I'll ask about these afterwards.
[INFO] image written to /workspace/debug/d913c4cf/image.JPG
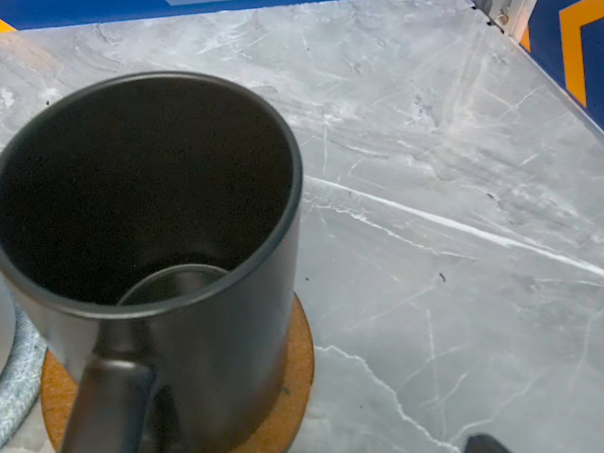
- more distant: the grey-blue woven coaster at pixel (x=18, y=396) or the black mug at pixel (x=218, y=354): the grey-blue woven coaster
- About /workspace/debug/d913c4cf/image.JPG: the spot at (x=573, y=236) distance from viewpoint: 0.254 meters
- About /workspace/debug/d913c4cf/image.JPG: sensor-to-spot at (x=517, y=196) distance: 0.270 meters
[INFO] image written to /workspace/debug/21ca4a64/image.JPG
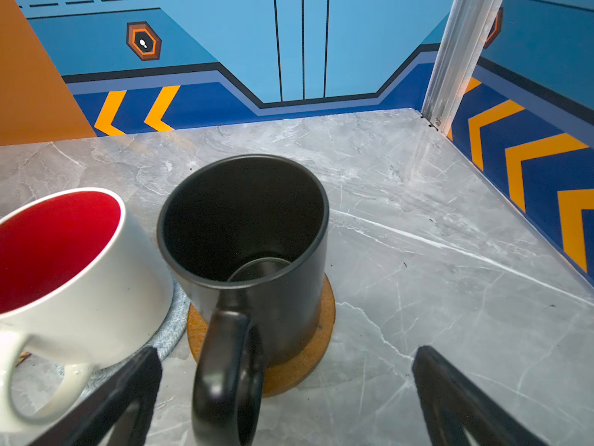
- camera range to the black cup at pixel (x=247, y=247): 0.193 meters
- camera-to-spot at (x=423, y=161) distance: 0.320 meters
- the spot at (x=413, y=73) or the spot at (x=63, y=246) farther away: the spot at (x=413, y=73)
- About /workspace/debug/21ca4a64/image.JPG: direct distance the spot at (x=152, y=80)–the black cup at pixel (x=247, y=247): 0.341 meters
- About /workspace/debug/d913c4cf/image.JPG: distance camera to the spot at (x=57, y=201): 0.133 meters
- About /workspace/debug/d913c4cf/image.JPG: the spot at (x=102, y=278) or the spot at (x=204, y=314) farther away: the spot at (x=102, y=278)
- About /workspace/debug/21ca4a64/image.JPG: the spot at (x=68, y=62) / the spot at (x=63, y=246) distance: 0.332 meters
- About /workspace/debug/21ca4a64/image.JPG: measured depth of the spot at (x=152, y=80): 0.373 meters
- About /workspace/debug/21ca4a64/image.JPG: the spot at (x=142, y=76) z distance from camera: 0.367 meters
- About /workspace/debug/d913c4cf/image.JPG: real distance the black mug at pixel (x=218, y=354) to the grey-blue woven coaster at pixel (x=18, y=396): 0.121 meters
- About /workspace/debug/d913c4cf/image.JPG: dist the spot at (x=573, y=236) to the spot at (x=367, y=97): 0.142 meters
